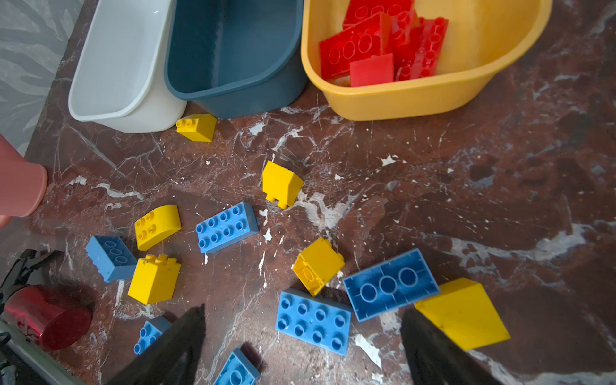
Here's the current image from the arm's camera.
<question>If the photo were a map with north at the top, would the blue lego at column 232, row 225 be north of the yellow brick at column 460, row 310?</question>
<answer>Yes.</answer>
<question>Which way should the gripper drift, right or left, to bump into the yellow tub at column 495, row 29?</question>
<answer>Right.</answer>
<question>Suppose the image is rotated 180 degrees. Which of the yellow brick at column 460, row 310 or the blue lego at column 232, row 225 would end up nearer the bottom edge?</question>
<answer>The blue lego.</answer>
